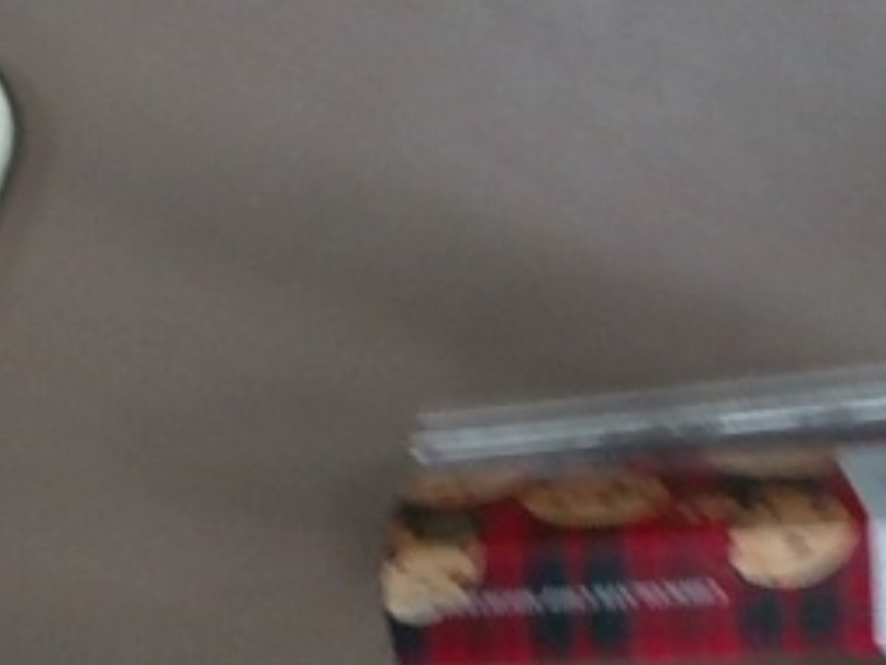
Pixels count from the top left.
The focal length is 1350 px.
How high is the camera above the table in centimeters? The camera is at 50.1 cm.
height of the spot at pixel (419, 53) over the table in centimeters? Its height is 0.0 cm.
